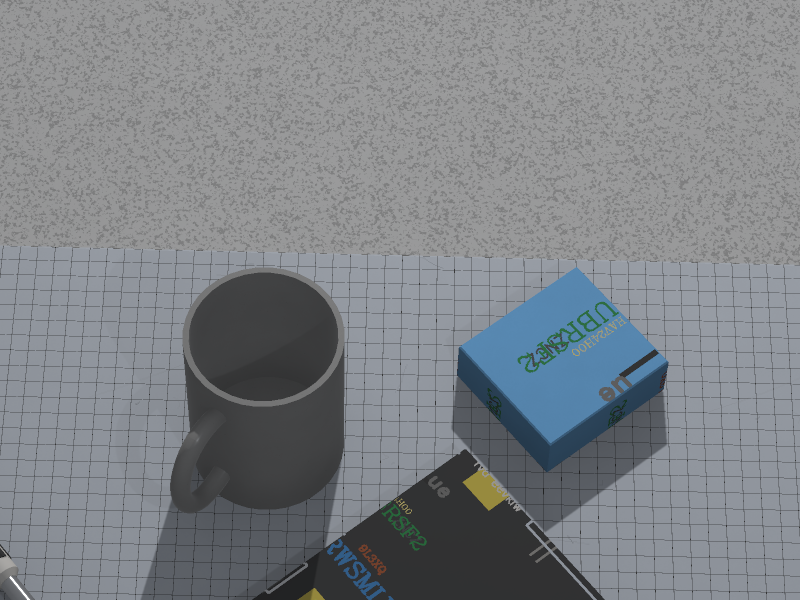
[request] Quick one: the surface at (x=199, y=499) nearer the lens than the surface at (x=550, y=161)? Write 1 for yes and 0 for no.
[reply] 1
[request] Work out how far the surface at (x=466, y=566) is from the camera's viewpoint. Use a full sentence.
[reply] The surface at (x=466, y=566) has a depth from the camera of 1.4m.
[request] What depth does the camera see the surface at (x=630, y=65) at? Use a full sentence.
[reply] From the viewpoint of this photo, the surface at (x=630, y=65) is 2.7m away.
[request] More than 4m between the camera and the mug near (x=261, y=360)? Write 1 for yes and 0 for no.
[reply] 0
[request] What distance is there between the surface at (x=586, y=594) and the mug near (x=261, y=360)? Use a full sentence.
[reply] The distance of the surface at (x=586, y=594) from the mug near (x=261, y=360) is about 0.2m.
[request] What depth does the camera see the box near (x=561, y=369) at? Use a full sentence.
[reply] The box near (x=561, y=369) appears at a camera distance of 1.5m.
